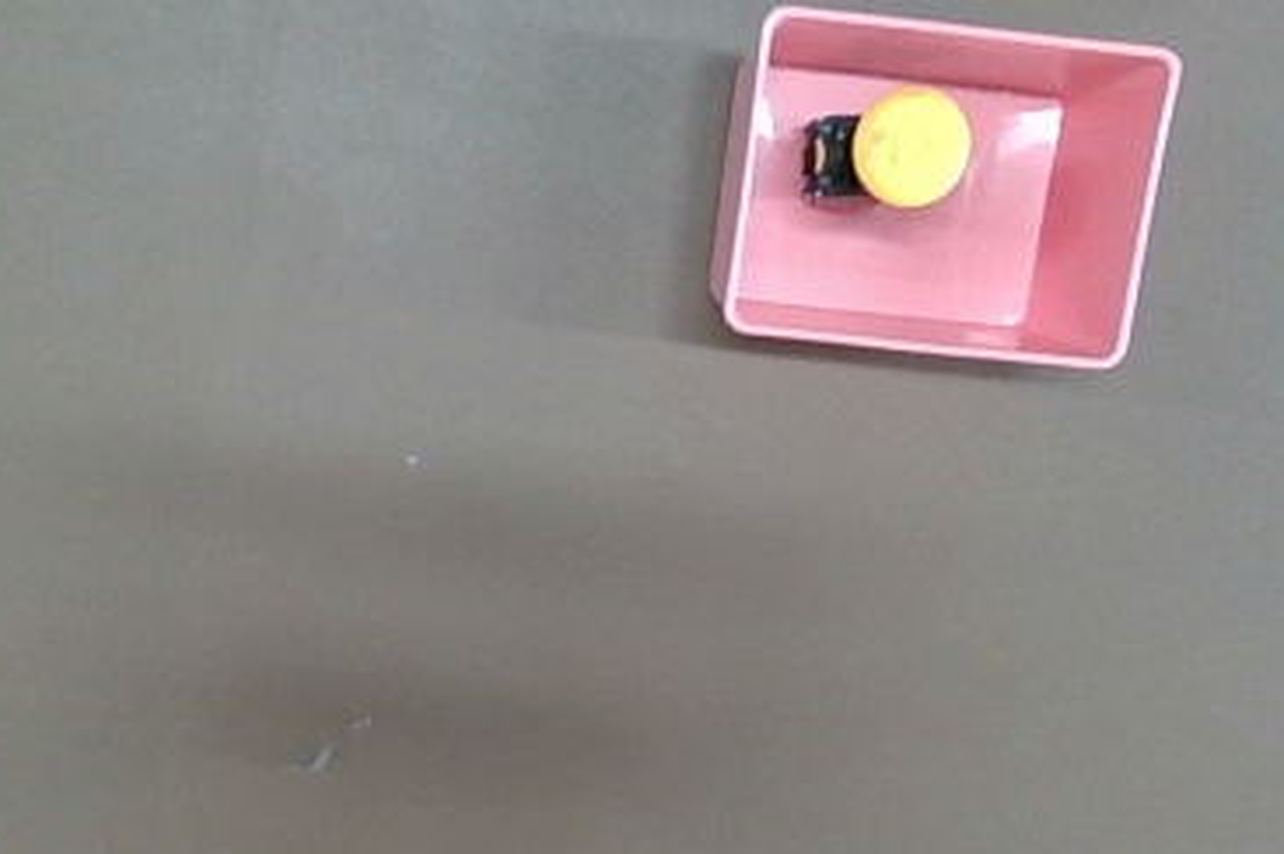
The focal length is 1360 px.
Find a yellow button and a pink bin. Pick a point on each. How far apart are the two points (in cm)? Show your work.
Yellow button: pixel (911, 148), depth ≈ 44.9 cm
Pink bin: pixel (1019, 271), depth ≈ 53.6 cm
Difference across the image ≈ 7.6 cm
Depth difference = 53.6 − 44.9 = 8.7 cm
Distance = √(difference across the image² + depth difference²) = √(7.6² + 8.7²) = 11.6 cm
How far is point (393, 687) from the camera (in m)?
0.569
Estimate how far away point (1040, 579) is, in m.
0.564
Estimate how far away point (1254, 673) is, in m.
0.574
